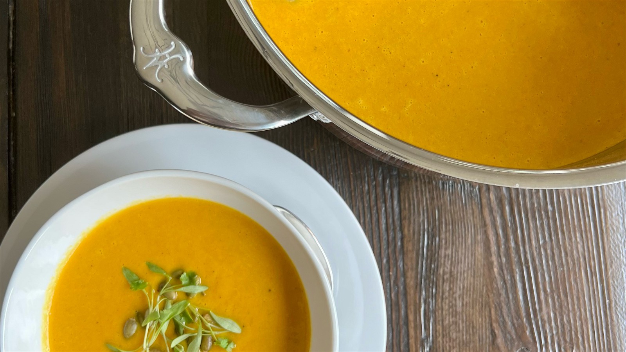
the garnish on soup at column 177, row 314 depth from viewpoint	30.8 cm
